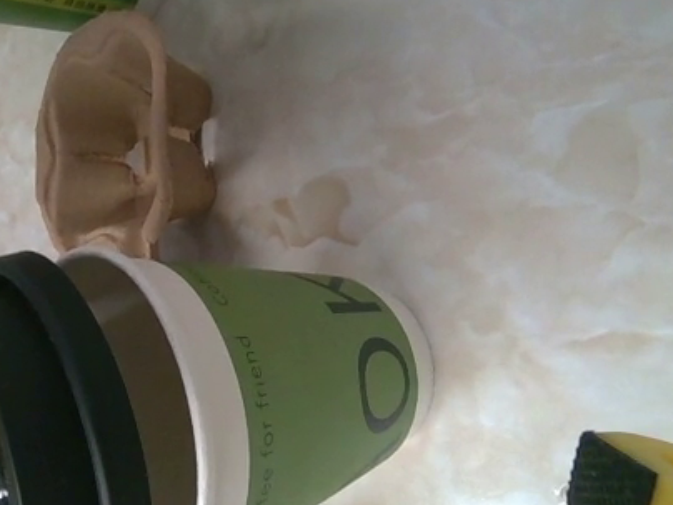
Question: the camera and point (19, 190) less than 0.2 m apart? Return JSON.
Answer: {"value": false}

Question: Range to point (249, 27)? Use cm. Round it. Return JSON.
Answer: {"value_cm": 27}

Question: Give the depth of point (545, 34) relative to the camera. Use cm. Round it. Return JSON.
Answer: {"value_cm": 20}

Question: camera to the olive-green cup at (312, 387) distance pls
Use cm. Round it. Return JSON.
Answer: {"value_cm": 17}

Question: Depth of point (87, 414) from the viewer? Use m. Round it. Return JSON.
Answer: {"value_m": 0.12}

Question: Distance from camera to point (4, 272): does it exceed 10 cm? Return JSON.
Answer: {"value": true}

